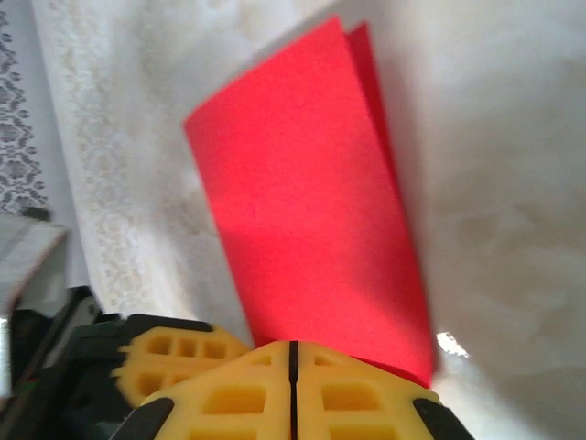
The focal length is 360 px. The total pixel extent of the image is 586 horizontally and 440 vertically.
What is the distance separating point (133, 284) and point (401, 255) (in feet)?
1.086

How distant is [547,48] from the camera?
64mm

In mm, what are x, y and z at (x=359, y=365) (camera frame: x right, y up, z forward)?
(14, -30, 76)

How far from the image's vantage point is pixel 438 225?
0.285 feet

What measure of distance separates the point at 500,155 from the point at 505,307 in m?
0.033

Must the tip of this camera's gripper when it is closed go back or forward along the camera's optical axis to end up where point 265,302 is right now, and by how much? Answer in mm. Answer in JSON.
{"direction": "forward", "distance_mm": 53}

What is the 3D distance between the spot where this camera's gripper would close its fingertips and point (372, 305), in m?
0.028

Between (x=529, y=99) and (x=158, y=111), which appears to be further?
(x=158, y=111)

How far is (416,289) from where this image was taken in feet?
0.310

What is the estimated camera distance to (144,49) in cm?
21.7

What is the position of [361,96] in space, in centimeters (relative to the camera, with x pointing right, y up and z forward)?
(1.7, 3.3, 9.2)

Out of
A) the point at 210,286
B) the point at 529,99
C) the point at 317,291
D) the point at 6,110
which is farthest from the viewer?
the point at 6,110

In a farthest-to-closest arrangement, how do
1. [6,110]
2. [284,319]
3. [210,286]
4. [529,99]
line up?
1. [6,110]
2. [210,286]
3. [284,319]
4. [529,99]

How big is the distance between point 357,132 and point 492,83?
3.1cm

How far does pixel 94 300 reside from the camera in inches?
7.37

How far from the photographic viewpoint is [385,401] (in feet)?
0.206

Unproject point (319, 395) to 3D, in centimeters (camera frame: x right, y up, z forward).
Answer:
(0.5, -3.1, 6.5)

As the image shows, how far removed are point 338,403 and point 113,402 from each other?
0.330ft

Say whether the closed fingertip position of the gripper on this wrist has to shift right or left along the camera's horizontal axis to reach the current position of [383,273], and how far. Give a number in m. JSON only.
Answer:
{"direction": "right", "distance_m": 0.024}

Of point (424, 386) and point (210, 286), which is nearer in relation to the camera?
point (424, 386)

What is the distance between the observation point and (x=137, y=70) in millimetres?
233

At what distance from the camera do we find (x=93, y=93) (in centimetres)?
34.2

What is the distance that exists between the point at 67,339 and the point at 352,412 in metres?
0.152

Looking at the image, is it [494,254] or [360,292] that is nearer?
[494,254]

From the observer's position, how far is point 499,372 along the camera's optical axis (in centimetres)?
8.2

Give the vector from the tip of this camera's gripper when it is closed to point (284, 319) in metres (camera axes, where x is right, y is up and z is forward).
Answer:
(-0.004, -0.002, 0.048)
